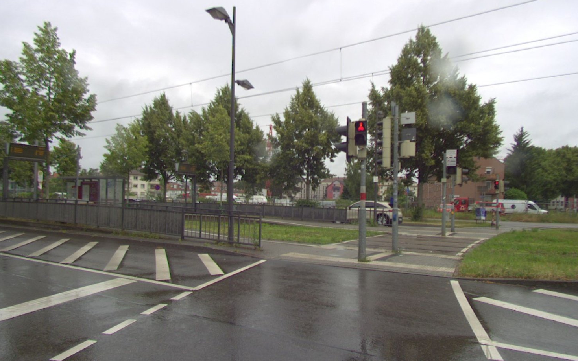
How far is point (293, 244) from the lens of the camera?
41.7ft

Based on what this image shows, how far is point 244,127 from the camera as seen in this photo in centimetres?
4002

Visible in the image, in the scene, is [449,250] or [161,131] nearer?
[449,250]

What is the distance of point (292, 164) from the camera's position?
35.4m

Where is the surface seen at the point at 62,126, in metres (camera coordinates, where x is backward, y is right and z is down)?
(-16.05, -9.38, -2.19)

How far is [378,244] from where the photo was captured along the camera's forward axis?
1305 centimetres

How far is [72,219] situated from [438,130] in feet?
83.2

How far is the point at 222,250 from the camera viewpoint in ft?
32.2

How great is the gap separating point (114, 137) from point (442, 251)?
28.3 metres

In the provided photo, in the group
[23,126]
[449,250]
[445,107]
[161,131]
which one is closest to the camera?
[449,250]

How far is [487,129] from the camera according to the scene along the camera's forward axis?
89.4ft

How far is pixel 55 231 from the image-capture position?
46.3 ft

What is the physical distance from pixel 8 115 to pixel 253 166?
2395 centimetres

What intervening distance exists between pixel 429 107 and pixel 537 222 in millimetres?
15948

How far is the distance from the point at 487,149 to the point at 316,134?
44.6ft

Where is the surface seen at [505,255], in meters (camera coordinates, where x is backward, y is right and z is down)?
(-10.02, 5.43, 1.83)

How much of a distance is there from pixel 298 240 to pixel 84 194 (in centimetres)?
2864

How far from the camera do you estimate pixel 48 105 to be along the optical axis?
16447mm

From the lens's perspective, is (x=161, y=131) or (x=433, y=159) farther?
(x=161, y=131)

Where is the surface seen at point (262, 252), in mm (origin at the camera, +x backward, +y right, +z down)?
(-9831, -673, 1771)

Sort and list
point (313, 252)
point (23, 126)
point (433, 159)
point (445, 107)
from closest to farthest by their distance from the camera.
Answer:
point (313, 252) → point (23, 126) → point (445, 107) → point (433, 159)

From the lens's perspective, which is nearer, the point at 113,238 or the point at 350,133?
the point at 350,133

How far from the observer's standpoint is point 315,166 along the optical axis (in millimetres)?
37691
